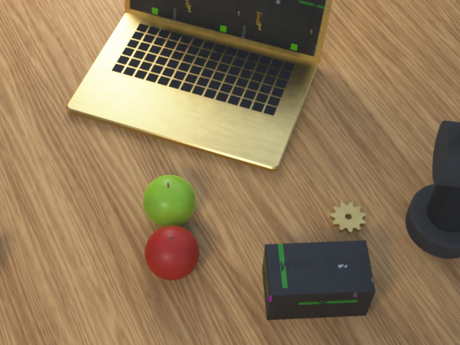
Is the box at pixel (317, 279) more in the foreground than the laptop at pixel (208, 74)? Return JSON.
Answer: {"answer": true}
Estimate how far from the lens the gear at pixel (346, 223) is. (in cm) Return JSON.
Answer: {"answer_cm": 101.4}
Work out how far pixel (326, 109) is from the camera's viewpoint. (in cm) Return JSON.
Answer: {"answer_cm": 114.0}
Which of these is closer to the viewer: pixel (81, 48) or pixel (389, 233)? Return JSON.
Answer: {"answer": "pixel (389, 233)"}
Give me the range from the camera to pixel (251, 77). (in cm) Return JSON.
Answer: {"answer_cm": 116.0}
Give me the range from the camera to pixel (73, 86). (in cm) Return JSON.
Answer: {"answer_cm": 115.9}
